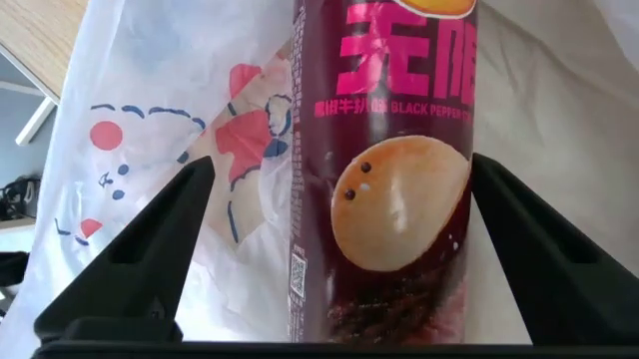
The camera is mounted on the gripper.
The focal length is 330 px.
Is it more than 69 millimetres from the camera to pixel (576, 214)?
(A) Yes
(B) No
A
What is the distance between the camera and pixel (263, 133)?
(A) 152 millimetres
(B) 287 millimetres
(C) 43 millimetres
(D) 81 millimetres
A
What's the length of the vector from pixel (168, 214) to the can at (389, 199)?
(A) 89 millimetres
(B) 61 millimetres
(C) 42 millimetres
B
